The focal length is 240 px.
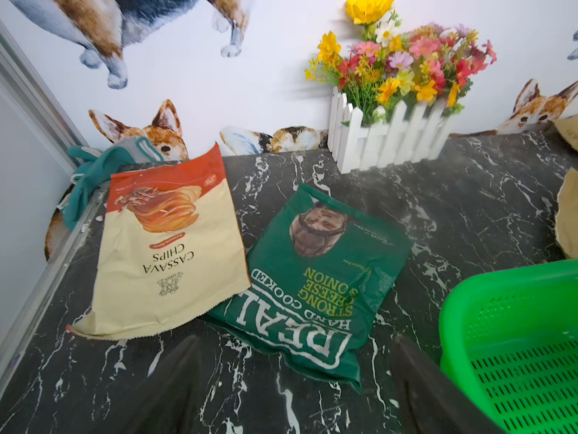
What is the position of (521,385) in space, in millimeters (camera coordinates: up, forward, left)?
(-159, 237, -235)

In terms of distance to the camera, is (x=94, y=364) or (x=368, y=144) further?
(x=368, y=144)

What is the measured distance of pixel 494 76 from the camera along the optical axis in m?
0.447

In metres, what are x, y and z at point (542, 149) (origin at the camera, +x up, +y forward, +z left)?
(0.131, 0.480, -0.529)

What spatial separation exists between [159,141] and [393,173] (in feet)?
1.493

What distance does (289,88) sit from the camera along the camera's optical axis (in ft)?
1.418

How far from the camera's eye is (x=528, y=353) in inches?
10.07

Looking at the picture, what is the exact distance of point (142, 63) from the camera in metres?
0.384

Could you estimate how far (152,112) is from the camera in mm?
441

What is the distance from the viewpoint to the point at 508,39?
0.403 m

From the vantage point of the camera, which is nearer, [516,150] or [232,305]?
[232,305]

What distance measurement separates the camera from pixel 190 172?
448mm

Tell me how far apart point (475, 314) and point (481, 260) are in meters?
0.146

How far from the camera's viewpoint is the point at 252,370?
0.264 m

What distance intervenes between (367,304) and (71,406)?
0.312m

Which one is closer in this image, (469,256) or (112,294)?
(112,294)

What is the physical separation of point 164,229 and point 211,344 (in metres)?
0.173

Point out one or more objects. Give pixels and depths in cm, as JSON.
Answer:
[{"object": "cream bag", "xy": [169, 263], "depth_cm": 33.4}, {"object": "dark green bag", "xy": [319, 278], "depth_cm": 29.3}]
